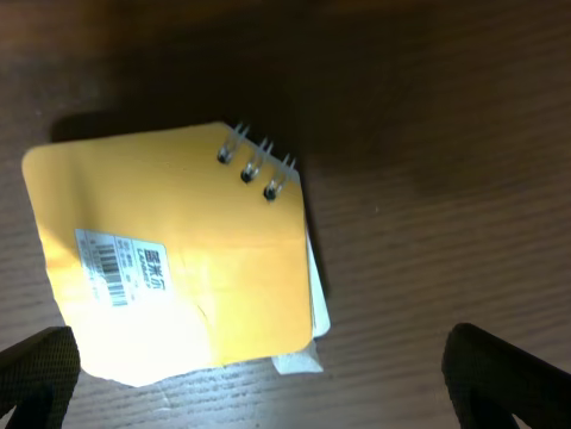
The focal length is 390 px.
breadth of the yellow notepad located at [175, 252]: 8 centimeters.
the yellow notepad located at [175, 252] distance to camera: 12 centimeters.
